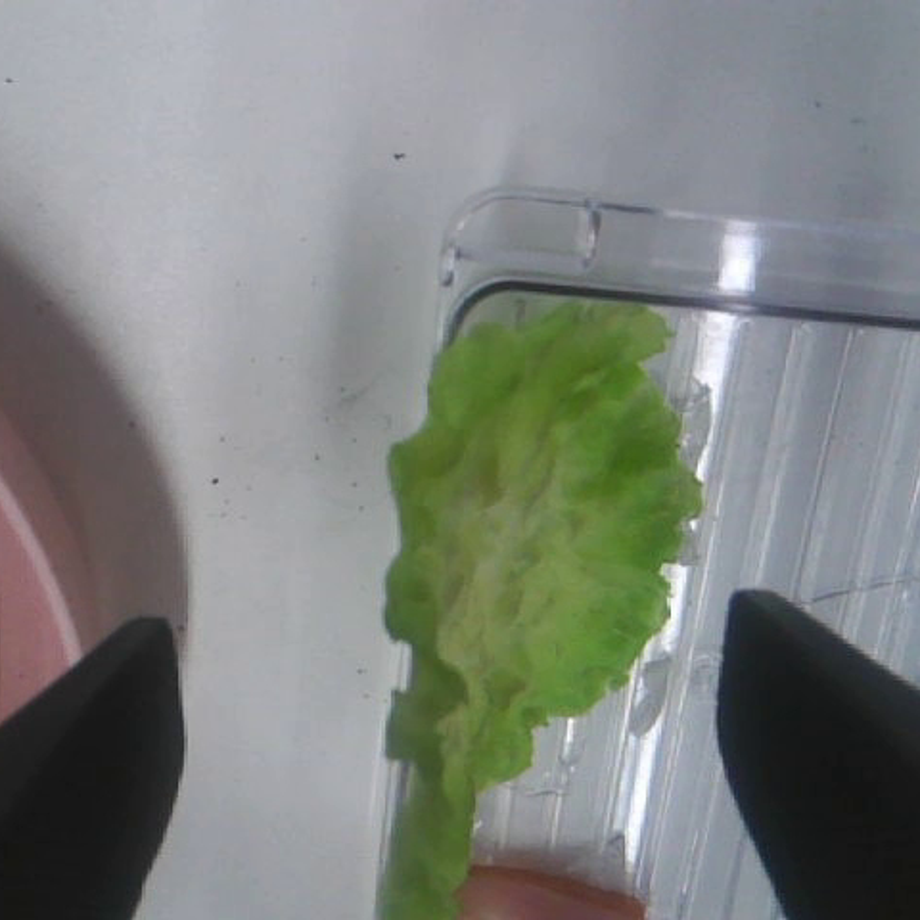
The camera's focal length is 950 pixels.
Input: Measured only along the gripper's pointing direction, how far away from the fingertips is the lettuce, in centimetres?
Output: 6.1 cm along the approach axis.
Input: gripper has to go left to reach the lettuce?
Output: no
